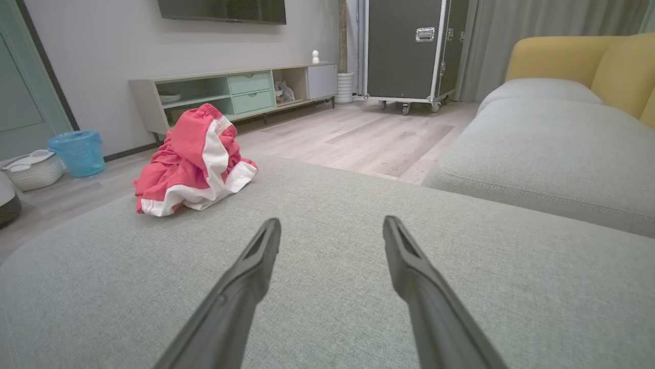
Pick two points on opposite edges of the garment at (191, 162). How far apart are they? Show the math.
Actual size ~ 16.8 cm
Edges: (135, 194), (235, 138)
Size in the image = sqrt((235 - 135)**2 + (194 - 138)**2) = 115 px
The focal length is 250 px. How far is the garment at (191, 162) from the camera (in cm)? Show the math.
Distance from the camera = focal length * actual size / size in the image = 250 * 16.8 / 115 = 36.5 cm
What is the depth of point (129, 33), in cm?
161.4
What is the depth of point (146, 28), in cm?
167.9
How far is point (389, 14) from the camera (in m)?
2.204
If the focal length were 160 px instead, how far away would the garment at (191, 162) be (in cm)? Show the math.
Distance from the camera = focal length * actual size / size in the image = 160 * 16.8 / 115 = 23.4 cm
